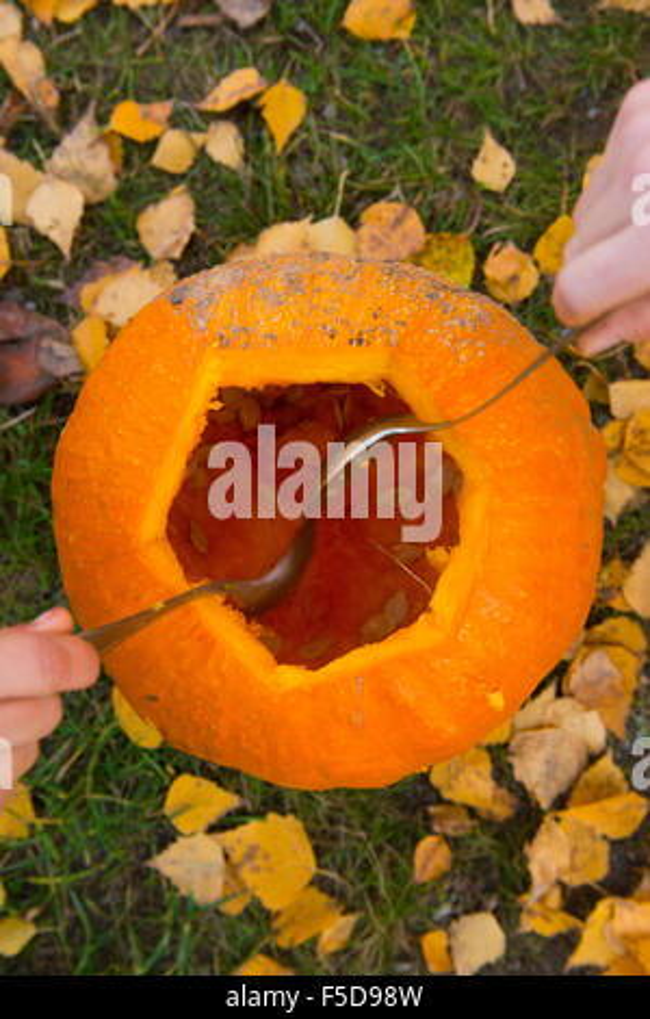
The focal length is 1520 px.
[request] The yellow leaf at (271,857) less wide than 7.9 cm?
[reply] Yes
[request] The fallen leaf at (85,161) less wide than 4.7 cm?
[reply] Yes
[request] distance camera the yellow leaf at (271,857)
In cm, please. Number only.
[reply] 86.4
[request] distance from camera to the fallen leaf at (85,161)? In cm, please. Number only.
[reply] 88.6
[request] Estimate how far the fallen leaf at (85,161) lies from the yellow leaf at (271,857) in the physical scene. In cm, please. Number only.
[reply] 41.5
